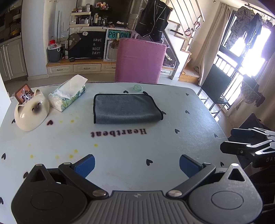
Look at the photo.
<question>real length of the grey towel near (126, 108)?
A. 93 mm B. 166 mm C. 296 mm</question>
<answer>C.</answer>
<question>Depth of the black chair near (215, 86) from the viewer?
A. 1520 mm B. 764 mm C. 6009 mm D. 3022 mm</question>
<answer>A.</answer>
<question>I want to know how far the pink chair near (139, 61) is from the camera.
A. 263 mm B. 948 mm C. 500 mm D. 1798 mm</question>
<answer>D.</answer>
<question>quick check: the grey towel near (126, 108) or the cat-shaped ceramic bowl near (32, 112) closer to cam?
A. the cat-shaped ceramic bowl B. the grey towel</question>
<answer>A.</answer>
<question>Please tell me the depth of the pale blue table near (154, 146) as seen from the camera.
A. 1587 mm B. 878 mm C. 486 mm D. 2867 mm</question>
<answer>C.</answer>
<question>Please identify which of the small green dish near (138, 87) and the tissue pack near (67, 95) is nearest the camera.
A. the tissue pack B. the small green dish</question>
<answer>A.</answer>
